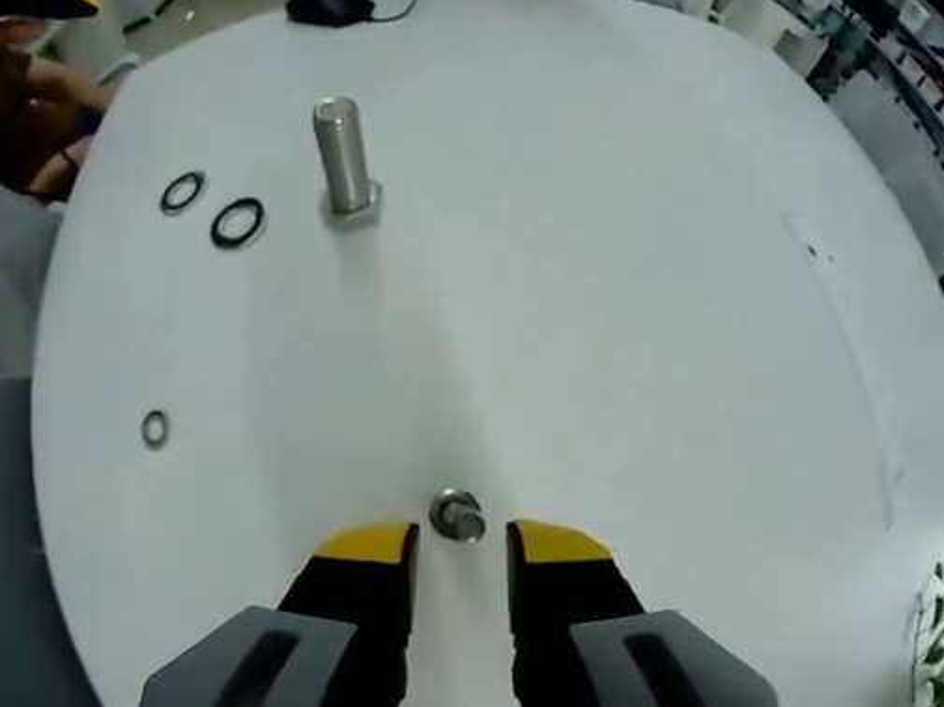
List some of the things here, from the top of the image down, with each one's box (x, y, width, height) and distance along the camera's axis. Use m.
- large silver bolt: [314, 97, 67, 131], 0.176 m
- small metal washer: [140, 410, 30, 41], 0.152 m
- large silver bolt: [430, 488, 56, 54], 0.147 m

